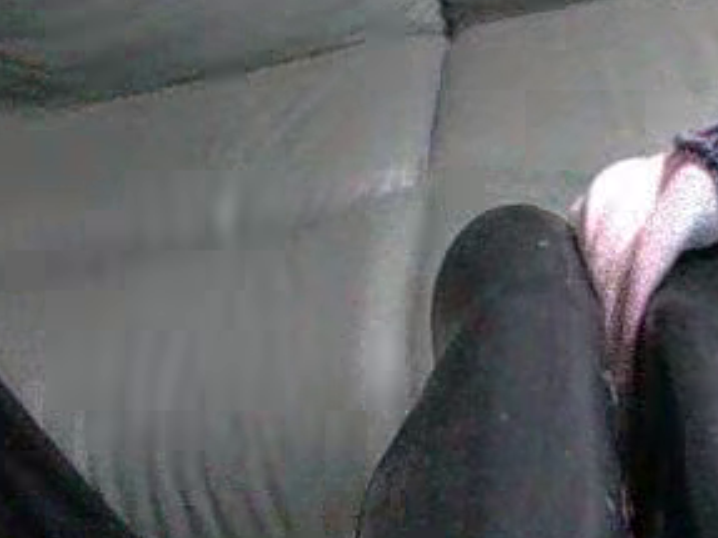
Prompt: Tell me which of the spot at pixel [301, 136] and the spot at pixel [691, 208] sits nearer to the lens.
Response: The spot at pixel [691, 208].

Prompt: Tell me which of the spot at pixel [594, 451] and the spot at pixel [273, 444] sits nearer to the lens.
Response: The spot at pixel [594, 451].

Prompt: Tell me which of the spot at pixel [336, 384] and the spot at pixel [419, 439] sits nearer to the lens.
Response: The spot at pixel [419, 439].

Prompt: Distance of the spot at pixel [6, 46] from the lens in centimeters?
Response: 98.8cm.

